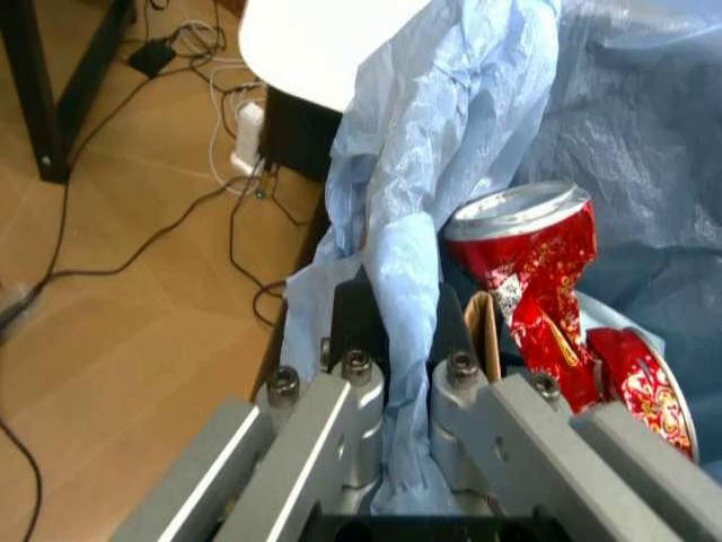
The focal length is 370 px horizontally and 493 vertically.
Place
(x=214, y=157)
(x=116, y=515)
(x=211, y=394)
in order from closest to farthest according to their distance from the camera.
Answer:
1. (x=116, y=515)
2. (x=211, y=394)
3. (x=214, y=157)

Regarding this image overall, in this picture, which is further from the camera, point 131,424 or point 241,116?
point 241,116

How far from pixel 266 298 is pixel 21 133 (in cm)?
76.4

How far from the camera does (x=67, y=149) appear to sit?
1.004 metres

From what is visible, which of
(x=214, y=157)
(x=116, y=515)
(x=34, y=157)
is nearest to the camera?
(x=116, y=515)

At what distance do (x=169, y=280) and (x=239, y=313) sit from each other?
7.51 inches

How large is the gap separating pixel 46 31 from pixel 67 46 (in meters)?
0.078

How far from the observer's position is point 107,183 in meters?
1.031

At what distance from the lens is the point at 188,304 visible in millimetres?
944

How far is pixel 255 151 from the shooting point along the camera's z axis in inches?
46.79

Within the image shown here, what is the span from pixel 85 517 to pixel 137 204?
2.018ft

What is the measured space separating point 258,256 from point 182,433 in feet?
1.416

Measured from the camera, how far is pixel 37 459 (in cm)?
68.7

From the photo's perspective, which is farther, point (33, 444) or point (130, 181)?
point (130, 181)

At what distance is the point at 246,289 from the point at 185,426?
0.319 meters

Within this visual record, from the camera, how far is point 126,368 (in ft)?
2.681

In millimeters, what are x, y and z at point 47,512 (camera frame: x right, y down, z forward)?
(-566, 322, 657)

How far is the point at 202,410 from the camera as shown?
0.832 metres

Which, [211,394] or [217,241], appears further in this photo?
[217,241]

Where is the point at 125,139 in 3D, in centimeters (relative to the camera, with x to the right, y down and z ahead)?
(-73.3, -31.4, 112.9)

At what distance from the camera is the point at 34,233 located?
889 millimetres

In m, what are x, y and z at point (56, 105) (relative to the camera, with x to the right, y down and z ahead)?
(-0.861, -0.358, 1.025)

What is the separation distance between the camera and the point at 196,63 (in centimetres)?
143.7
